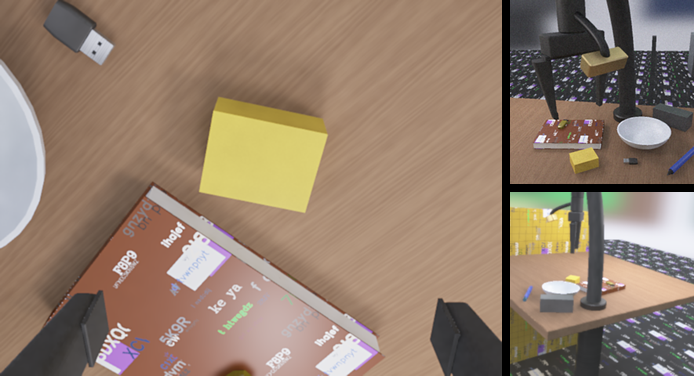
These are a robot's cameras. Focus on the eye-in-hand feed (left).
Taking the block at (263,155) as the reference, the book at (211,304) is farther away by 0.048 m.
Seen from the camera, the plug at (78,31) lies at a depth of 0.229 m.
Relative to the point at (291,117), the point at (389,329) is further back by 0.069 m.
